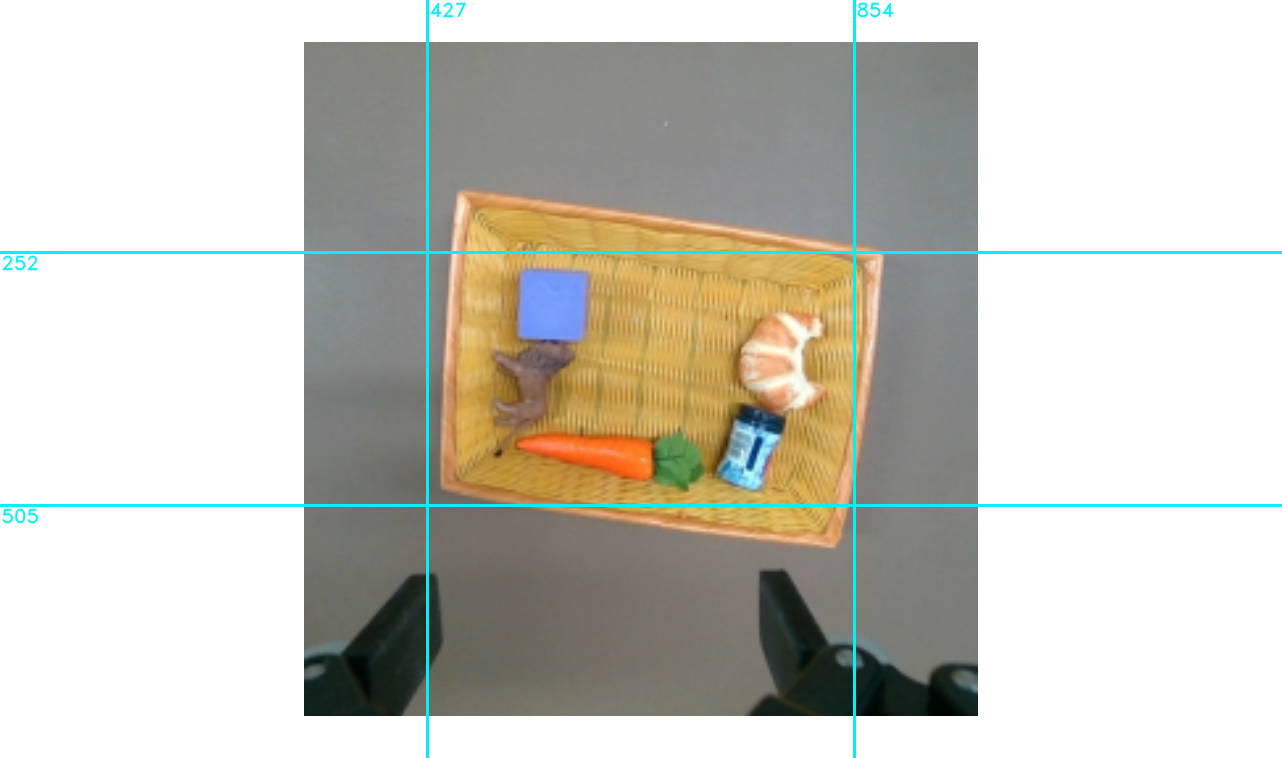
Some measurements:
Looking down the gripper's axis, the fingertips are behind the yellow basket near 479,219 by 35.4 centimetres.
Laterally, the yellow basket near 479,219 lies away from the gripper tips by 12.9 centimetres to the left.
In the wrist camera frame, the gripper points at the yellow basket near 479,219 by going up.
